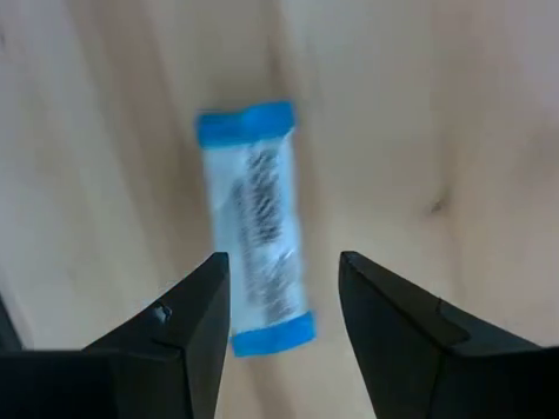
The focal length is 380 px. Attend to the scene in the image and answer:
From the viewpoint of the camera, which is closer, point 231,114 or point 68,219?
point 231,114

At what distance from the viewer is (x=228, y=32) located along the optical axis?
128mm

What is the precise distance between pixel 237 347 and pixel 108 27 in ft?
0.406

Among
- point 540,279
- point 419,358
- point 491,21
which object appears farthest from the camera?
point 540,279

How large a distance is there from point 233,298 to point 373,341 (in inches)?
2.49

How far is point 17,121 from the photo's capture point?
0.138 metres

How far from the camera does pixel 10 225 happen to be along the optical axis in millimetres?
149

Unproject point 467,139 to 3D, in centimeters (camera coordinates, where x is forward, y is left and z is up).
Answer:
(13.4, -6.4, 2.4)

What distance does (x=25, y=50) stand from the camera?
131 mm

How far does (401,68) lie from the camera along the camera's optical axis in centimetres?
12.9

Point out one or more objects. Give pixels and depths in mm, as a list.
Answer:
- blue-and-white candy (254, 263): 134 mm

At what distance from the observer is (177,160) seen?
0.140m

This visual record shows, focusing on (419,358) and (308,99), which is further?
(308,99)

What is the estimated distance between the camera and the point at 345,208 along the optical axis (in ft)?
0.467

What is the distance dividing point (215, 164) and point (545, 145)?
0.367 feet

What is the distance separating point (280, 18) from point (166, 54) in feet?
0.134

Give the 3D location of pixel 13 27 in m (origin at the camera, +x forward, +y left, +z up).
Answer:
(0.129, 0.094, 0.064)

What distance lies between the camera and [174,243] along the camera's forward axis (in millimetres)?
149
